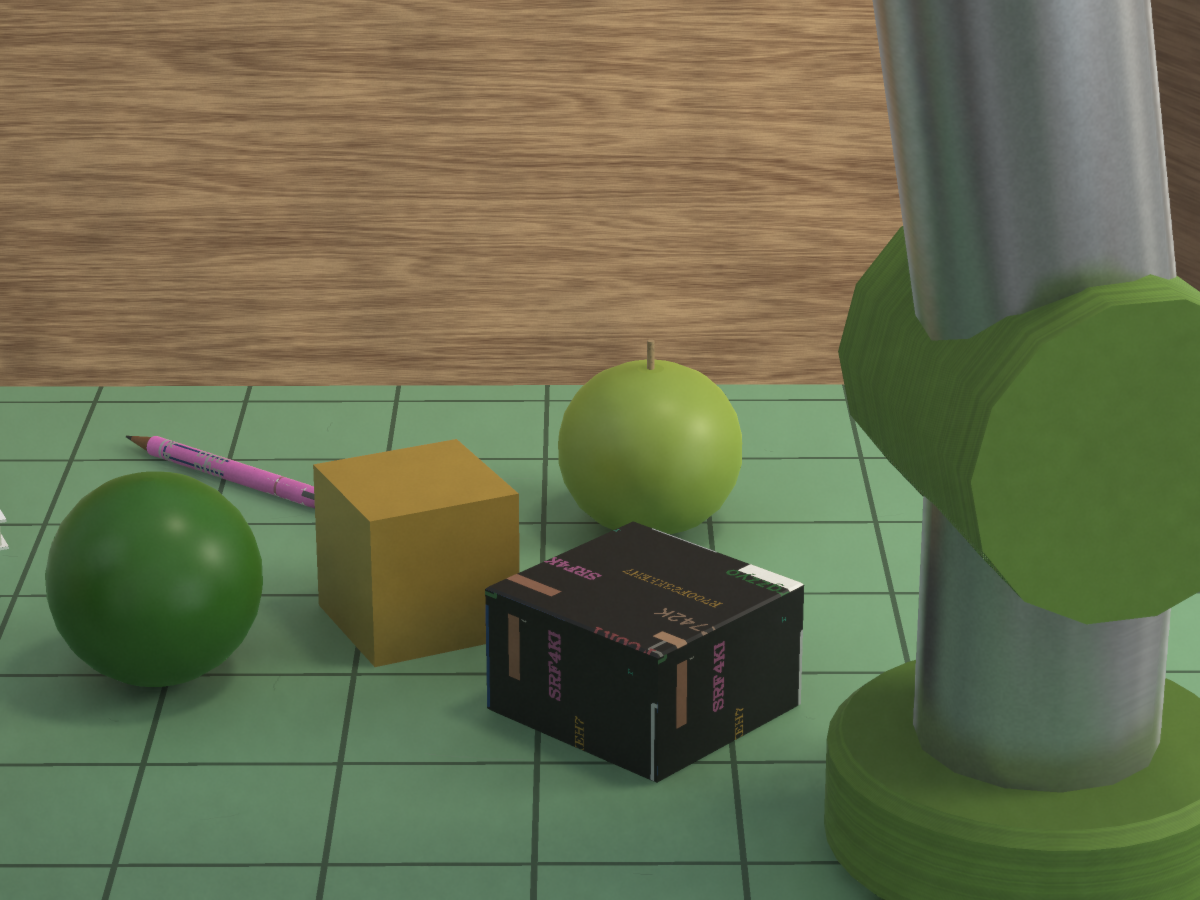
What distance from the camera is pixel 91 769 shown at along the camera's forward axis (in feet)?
2.862

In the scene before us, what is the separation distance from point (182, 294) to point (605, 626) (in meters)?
0.645

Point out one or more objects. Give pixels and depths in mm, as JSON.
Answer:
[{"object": "block", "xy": [412, 548], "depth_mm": 924}, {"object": "box", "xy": [644, 649], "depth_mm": 851}]

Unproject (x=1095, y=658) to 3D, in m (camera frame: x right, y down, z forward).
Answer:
(0.130, 0.055, 0.775)

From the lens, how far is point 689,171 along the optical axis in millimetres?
1439

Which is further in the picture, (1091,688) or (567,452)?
(567,452)

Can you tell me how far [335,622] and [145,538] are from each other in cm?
9.7

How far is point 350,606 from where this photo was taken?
0.946m

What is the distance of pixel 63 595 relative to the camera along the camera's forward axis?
89.3cm

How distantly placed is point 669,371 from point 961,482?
28.6cm

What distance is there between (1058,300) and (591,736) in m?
0.222

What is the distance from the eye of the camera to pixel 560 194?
56.83 inches

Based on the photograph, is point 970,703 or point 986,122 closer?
point 986,122

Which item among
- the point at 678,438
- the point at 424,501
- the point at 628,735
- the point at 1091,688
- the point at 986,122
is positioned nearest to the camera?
the point at 986,122

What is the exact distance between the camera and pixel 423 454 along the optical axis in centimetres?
96.4

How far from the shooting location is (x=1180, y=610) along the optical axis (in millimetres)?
972

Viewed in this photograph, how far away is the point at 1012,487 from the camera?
2.399ft

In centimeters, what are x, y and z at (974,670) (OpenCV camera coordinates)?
(9.9, 5.8, 78.3)
